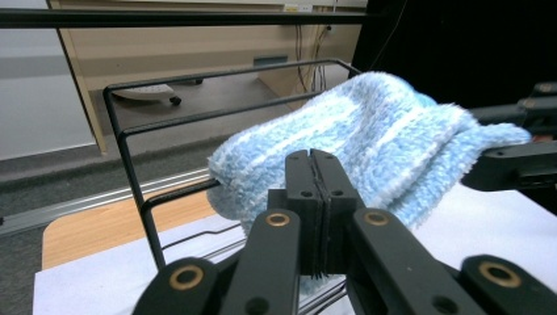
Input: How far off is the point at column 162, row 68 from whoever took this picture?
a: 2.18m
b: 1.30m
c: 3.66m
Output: b
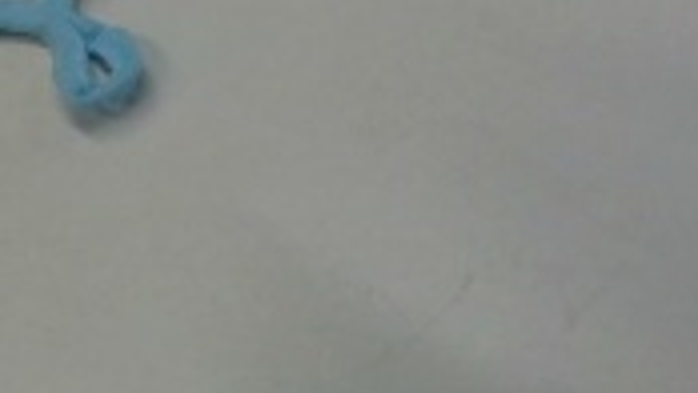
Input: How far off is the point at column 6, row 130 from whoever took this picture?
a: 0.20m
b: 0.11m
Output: a
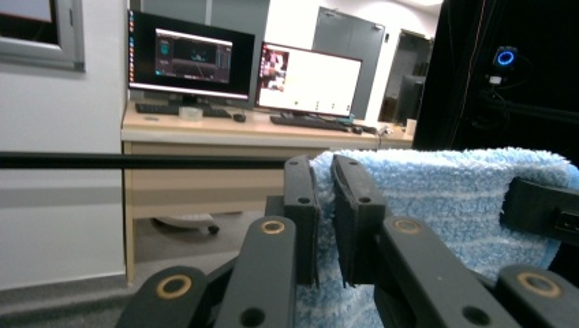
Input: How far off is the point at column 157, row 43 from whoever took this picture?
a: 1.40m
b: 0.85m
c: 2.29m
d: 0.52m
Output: a
